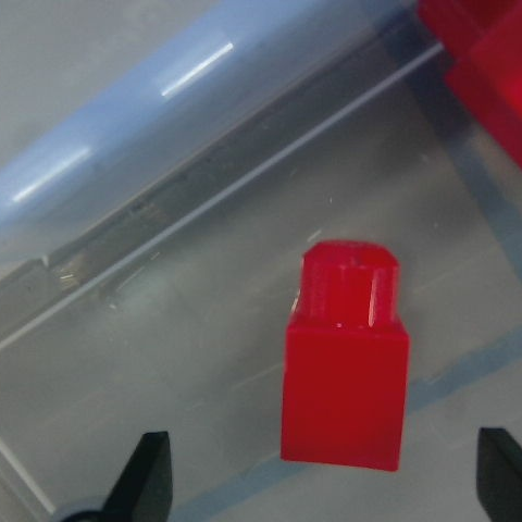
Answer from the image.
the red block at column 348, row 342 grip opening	3.0 centimetres.
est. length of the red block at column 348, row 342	5.8 centimetres.
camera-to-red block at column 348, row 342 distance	12.6 centimetres.
